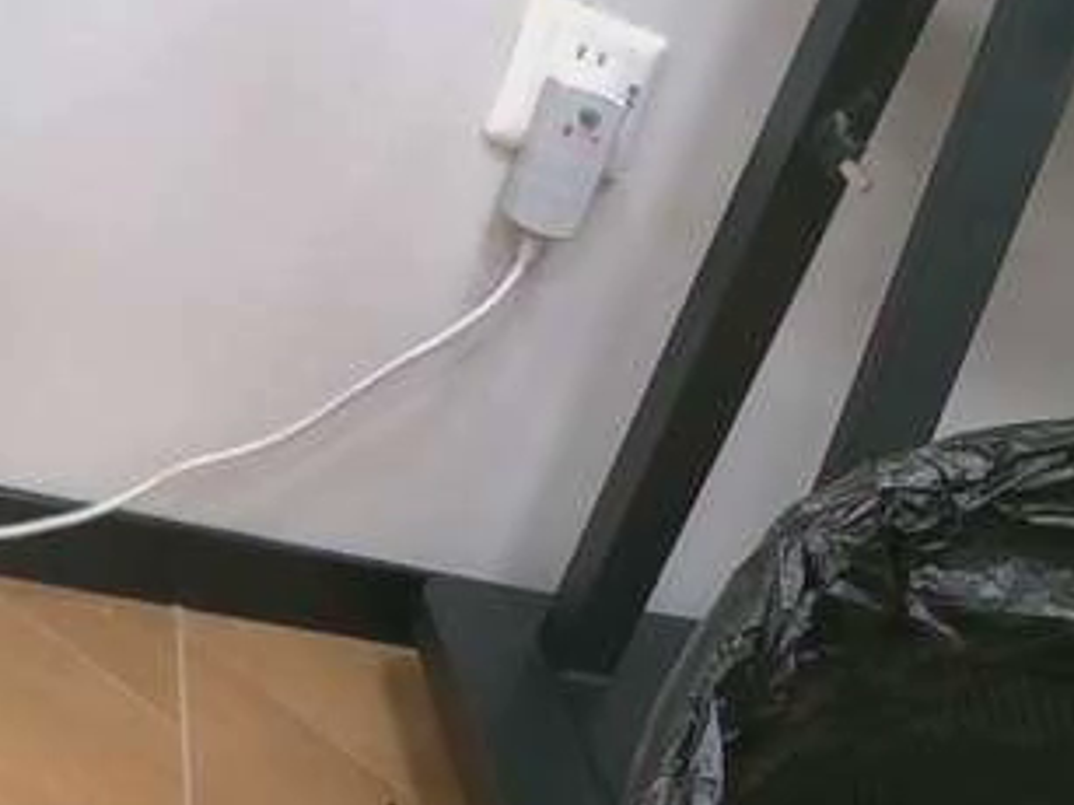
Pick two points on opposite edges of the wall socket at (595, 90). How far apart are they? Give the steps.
Real size ≈ 8.1 cm
Edges: (512, 63), (644, 107)
Size in the image = sqrt((644 - 512)^2 + (107 - 63)^2) = 139 px
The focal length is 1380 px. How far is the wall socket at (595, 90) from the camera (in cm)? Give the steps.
Depth = focal length * real size / size in the image = 1380 * 8.1 / 139 = 80.4 cm
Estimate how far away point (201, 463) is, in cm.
85.3
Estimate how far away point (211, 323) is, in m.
0.814
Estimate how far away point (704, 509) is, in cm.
97.0
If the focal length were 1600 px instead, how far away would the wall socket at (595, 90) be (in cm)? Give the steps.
Depth = focal length * real size / size in the image = 1600 * 8.1 / 139 = 93.2 cm
